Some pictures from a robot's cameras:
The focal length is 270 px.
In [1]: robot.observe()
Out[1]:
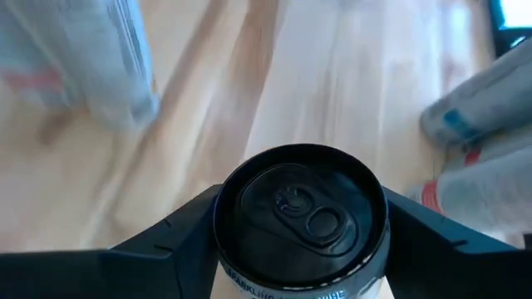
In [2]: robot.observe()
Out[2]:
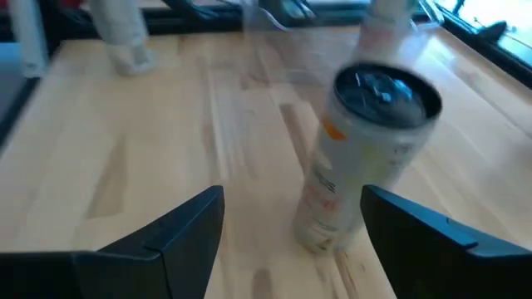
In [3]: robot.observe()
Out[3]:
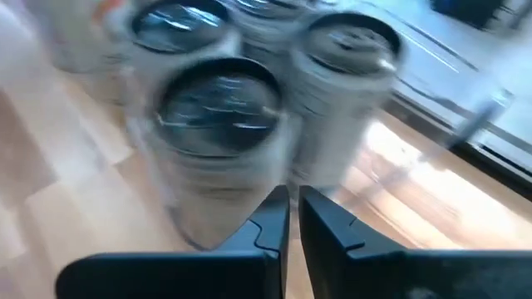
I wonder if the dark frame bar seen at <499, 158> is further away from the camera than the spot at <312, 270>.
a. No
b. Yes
b.
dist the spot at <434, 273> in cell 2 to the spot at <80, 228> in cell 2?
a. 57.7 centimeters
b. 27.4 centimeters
b.
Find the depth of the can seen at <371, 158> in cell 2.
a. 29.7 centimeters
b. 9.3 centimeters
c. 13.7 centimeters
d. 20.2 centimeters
c.
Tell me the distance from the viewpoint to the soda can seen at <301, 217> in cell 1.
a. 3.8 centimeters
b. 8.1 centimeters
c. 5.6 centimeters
b.
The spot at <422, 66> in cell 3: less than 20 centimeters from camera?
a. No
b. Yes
a.
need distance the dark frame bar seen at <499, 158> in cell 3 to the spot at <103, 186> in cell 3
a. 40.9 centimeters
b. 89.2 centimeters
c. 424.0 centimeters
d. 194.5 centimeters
a.
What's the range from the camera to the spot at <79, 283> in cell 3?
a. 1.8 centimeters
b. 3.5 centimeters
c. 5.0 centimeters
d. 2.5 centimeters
b.
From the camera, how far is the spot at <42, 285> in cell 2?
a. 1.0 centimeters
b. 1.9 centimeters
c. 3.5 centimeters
c.
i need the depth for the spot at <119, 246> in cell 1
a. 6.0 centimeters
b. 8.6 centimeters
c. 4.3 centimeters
a.
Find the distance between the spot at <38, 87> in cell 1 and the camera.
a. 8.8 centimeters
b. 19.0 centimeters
b.
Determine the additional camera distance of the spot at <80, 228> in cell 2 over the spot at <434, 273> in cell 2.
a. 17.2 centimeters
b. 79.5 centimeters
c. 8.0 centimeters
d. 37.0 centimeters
a.
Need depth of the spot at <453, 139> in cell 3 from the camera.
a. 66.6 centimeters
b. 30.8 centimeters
b.
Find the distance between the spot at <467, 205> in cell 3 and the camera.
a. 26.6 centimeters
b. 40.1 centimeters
a.
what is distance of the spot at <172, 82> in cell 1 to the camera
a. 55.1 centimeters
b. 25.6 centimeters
b.
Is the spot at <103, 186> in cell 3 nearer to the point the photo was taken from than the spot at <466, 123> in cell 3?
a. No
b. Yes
b.
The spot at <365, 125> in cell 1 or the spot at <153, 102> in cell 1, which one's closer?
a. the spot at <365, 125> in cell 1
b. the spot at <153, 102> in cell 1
b.
